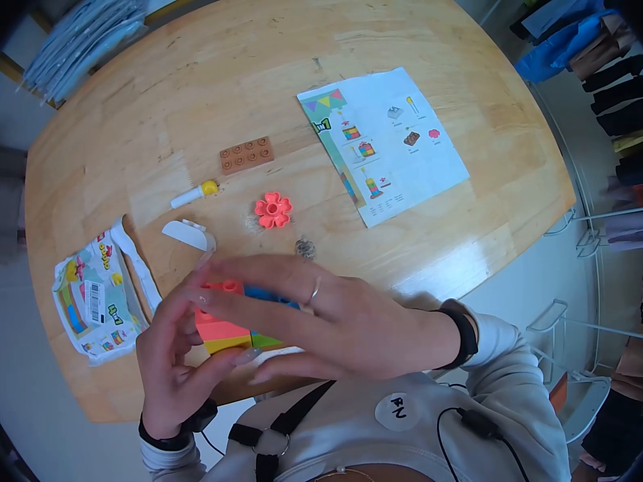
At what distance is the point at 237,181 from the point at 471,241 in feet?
1.05

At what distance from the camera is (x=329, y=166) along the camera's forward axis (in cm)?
29.2

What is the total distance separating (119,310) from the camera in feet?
0.78

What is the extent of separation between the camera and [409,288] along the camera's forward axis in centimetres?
28.7

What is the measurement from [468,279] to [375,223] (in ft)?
0.52

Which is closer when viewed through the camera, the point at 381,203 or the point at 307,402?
the point at 307,402

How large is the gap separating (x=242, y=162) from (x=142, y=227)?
16.5cm

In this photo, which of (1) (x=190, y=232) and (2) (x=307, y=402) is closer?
(2) (x=307, y=402)

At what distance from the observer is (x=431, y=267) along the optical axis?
0.956ft

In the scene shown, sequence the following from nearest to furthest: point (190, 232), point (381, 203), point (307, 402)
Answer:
point (307, 402) → point (190, 232) → point (381, 203)

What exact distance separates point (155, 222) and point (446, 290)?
39.4cm

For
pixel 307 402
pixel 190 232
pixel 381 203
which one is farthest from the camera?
pixel 381 203

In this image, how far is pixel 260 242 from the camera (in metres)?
0.28

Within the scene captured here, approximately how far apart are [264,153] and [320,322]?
222 mm

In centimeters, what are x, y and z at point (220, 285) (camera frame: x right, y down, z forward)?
(-6.2, 2.7, 14.2)

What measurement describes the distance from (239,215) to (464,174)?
0.31 metres

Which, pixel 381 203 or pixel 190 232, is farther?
pixel 381 203

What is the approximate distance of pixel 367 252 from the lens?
28.8 centimetres

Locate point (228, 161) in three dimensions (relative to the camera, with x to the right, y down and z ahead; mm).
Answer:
(-112, -97, 272)

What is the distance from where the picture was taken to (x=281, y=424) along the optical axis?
17.6 cm

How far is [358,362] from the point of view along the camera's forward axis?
0.13m

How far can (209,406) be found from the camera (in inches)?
8.17

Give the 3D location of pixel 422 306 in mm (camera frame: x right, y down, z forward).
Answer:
(130, 84, 291)
